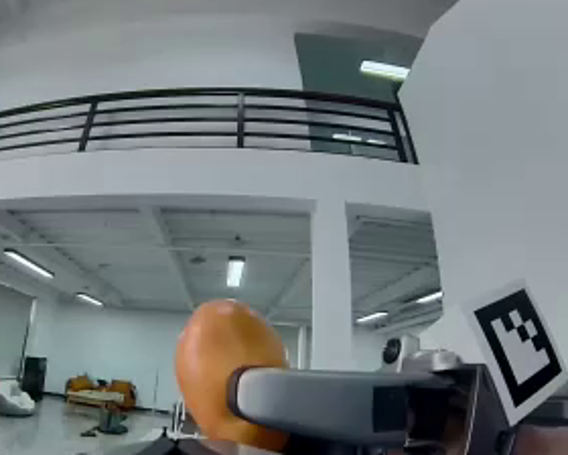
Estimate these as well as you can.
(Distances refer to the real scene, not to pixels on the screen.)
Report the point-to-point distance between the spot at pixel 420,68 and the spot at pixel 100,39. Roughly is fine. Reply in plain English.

The 3D distance between the spot at pixel 420,68 and the spot at pixel 100,39 comes to 3.5m.

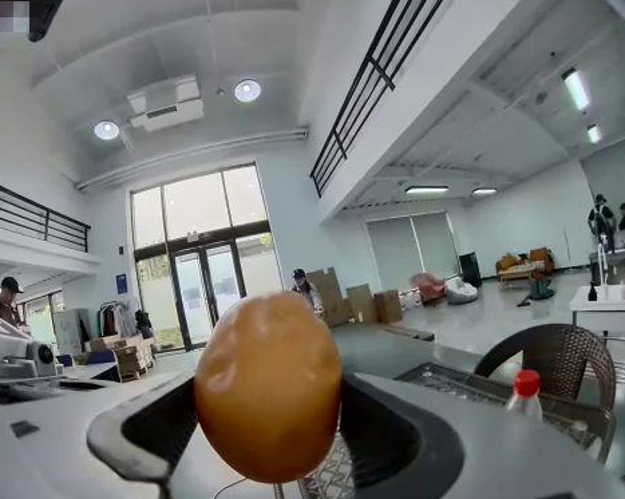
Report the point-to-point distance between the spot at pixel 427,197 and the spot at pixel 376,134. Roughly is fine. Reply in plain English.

The 3D distance between the spot at pixel 427,197 and the spot at pixel 376,134 comes to 3.9m.

